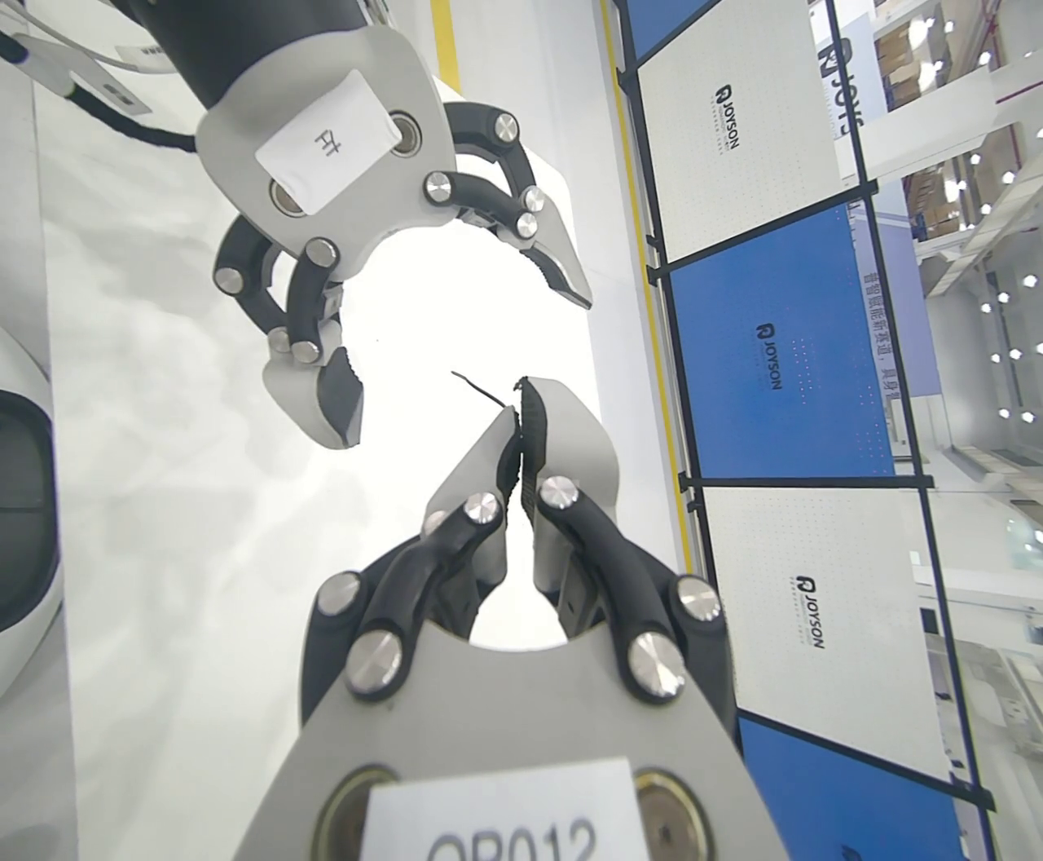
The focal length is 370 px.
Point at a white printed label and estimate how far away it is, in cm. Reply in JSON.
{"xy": [342, 133], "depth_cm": 11.1}
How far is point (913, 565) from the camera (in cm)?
135.6
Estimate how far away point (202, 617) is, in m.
0.24
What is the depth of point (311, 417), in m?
0.14
